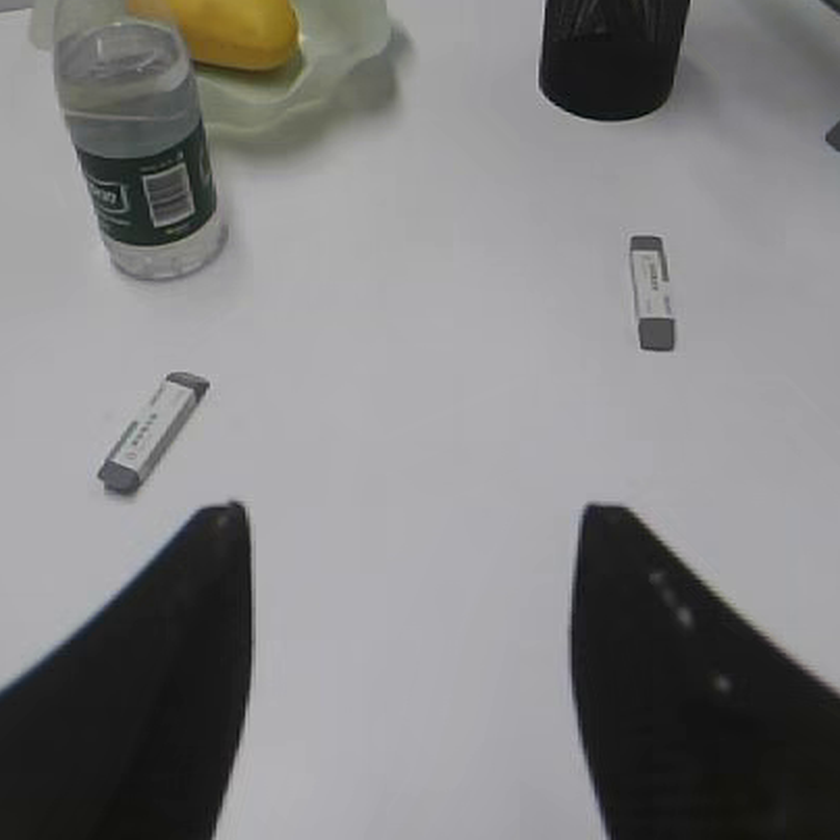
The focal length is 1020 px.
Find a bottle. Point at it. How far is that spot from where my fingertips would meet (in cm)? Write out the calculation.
Where the fingertips would meet: pixel (407, 575), depth ≈ 12.0 cm
Bottle: pixel (125, 82), depth ≈ 42.8 cm
Ahead = object depth − fingertip depth = 42.8 − 12.0 = 30.8 cm
Right of the fingertips ≈ -11.2 cm
Down from the fingertips ≈ -12.5 cm
Straight-line distance = √(ahead² + right² + down²) = √(30.8² + (-11.2)² + (-12.5)²) = 35.1 cm
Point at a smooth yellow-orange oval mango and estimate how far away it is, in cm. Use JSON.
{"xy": [235, 17], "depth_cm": 58.6}
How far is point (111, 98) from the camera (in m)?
0.430
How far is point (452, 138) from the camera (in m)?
0.579
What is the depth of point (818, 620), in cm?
37.7
